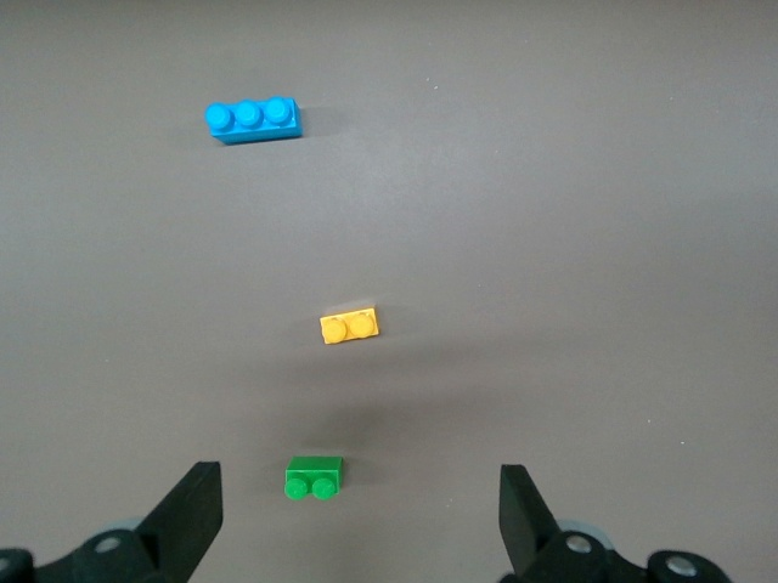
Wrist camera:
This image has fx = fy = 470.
the green two-stud brick seen at (317, 476) fingertip range	431 mm
sensor-to-blue three-stud brick seen at (249, 120) distance	500 mm
fingertips → the yellow block seen at (344, 327)	373 mm
hand lateral shift for the blue three-stud brick seen at (249, 120)	143 mm to the left
Vertical TCP aim correction toward the blue three-stud brick seen at (249, 120) (wrist cam)	up
